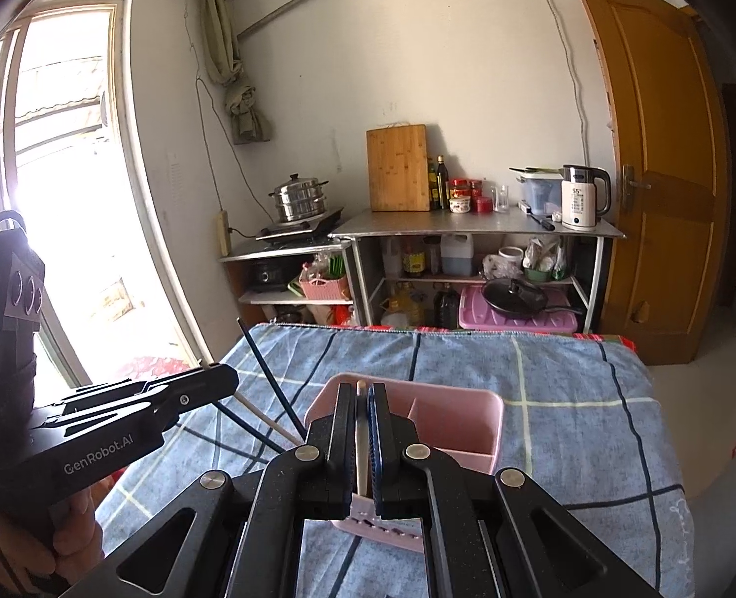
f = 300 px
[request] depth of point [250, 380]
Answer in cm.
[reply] 49.1
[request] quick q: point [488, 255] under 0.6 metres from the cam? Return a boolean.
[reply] False
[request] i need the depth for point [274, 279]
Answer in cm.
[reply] 155.1
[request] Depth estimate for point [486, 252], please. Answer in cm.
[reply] 147.9
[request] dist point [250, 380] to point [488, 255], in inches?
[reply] 50.2
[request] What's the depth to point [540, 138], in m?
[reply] 1.152
